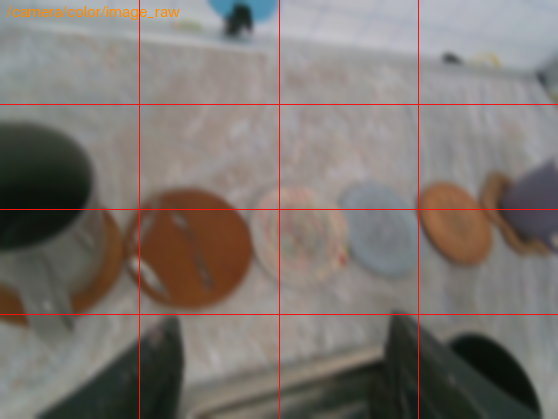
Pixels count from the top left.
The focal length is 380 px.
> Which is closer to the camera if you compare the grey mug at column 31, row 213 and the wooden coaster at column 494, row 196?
The grey mug is nearer.
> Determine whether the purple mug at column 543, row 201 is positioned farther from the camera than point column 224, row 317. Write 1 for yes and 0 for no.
1
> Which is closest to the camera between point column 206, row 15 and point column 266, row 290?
Looks like point column 266, row 290.
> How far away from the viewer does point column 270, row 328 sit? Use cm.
About 33.4 cm.
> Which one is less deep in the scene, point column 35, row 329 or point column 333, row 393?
point column 35, row 329
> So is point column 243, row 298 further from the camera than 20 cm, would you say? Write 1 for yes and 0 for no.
1
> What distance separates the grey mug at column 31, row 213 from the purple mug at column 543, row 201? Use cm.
Approximately 51.8 cm.
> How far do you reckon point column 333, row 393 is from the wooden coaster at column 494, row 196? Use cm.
Best guess: 34.5 cm.
